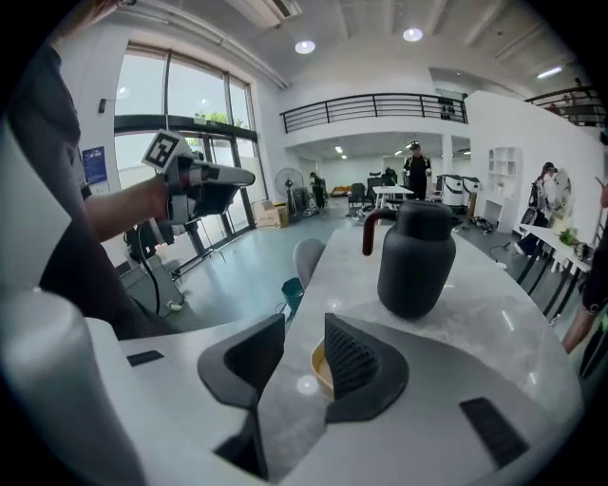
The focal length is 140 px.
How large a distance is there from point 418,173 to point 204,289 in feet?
13.061

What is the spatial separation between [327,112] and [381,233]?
494.1cm

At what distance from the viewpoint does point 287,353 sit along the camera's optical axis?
23.3 cm

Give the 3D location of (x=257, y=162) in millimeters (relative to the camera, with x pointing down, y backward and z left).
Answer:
(-2370, -3698, 1352)

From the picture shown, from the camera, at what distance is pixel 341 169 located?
7.721 metres

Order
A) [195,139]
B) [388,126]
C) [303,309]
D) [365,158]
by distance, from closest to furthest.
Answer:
[303,309] < [195,139] < [388,126] < [365,158]

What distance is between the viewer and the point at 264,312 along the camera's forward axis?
1173 mm

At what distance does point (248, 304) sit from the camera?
4.227ft

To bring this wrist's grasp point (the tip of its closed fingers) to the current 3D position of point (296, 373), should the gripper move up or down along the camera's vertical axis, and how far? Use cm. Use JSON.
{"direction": "down", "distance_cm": 16.9}

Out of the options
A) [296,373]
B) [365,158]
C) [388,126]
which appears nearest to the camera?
[296,373]

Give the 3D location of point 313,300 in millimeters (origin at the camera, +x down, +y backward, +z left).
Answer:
(141, -348, -21)

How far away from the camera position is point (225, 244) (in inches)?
113.91

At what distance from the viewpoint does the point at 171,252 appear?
1.899m

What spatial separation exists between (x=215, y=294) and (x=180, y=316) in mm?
469

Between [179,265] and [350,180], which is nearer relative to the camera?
[179,265]

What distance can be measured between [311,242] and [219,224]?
2913 mm

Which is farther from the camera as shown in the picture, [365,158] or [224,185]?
[365,158]

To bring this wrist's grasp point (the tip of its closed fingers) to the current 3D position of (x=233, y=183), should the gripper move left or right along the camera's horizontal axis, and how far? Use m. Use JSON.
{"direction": "left", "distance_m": 0.117}

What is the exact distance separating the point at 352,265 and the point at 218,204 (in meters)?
0.411

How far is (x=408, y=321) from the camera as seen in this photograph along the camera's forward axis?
0.240 m

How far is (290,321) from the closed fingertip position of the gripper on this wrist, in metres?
1.100

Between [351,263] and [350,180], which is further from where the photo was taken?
[350,180]

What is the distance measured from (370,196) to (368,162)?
5088 millimetres

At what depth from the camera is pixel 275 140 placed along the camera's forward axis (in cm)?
381.9

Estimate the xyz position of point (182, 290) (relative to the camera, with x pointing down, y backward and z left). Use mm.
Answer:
(632, -1564, 1669)

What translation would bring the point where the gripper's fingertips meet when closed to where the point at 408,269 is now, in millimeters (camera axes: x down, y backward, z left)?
(-13, -97, -175)

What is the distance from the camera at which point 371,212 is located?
10.56 inches
